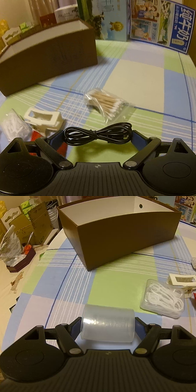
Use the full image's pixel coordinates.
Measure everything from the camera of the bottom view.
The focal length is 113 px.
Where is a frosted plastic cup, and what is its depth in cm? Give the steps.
Position in the image: (107, 325)
Endpoints: (81, 321), (134, 327)
Apparent size = sqrt((134 - 81)**2 + (327 - 321)**2) = 53 px
Physical size ~ 6.7 cm
Distance from the camera = focal length * physical size / apparent size = 113 * 6.7 / 53 = 14.3 cm
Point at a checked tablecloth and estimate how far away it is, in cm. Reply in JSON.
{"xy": [111, 280], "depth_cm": 24.7}
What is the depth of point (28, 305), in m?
0.217
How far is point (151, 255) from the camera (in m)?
0.291
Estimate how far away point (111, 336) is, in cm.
13.3
